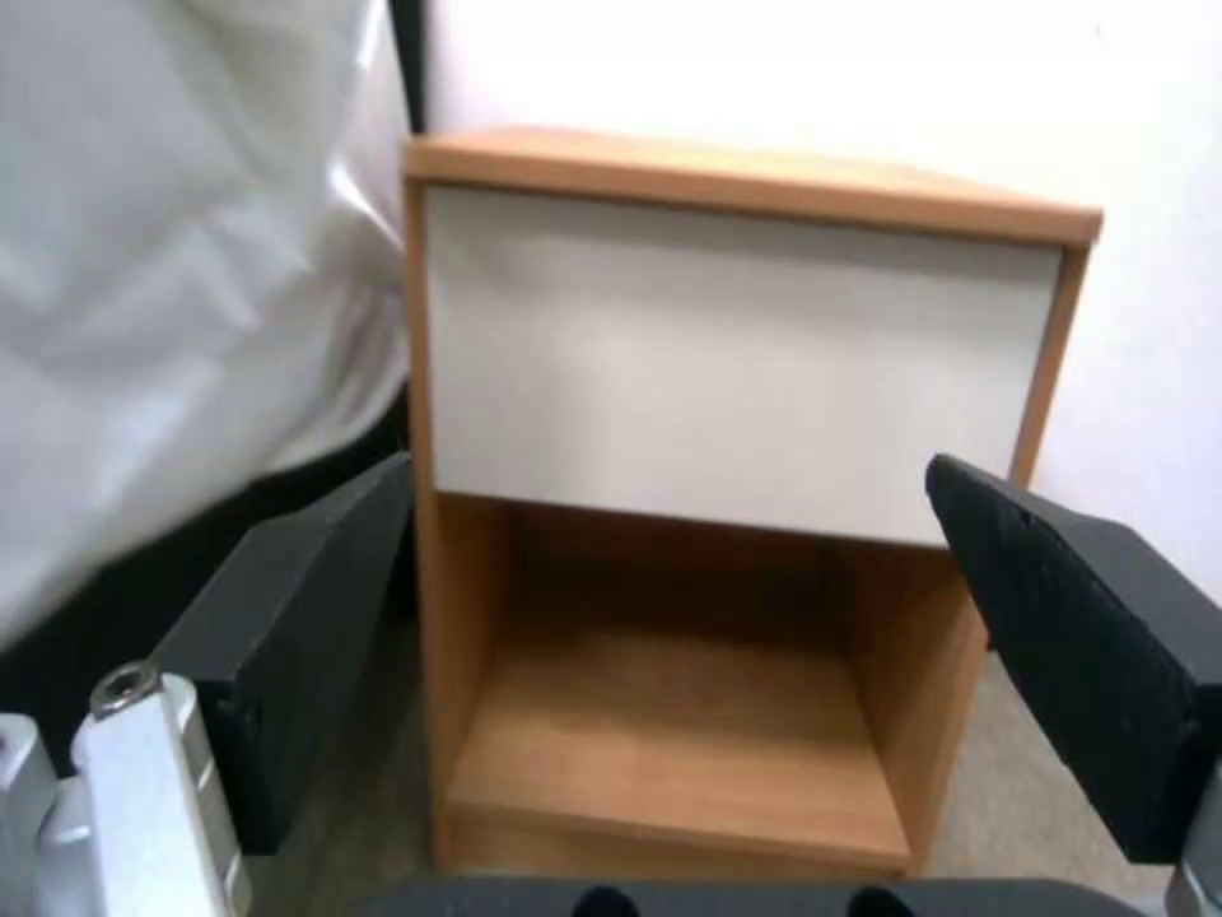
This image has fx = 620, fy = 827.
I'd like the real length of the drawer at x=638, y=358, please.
14.1 inches

